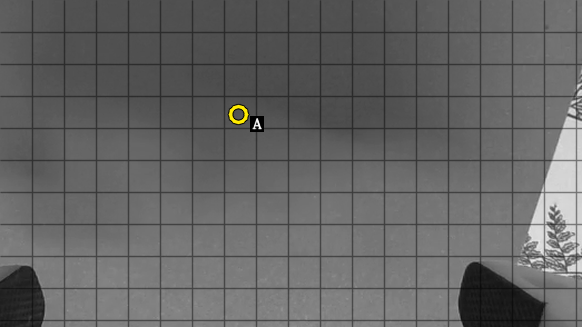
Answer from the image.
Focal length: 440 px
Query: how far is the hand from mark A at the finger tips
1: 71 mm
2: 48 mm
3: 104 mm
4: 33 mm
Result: 2
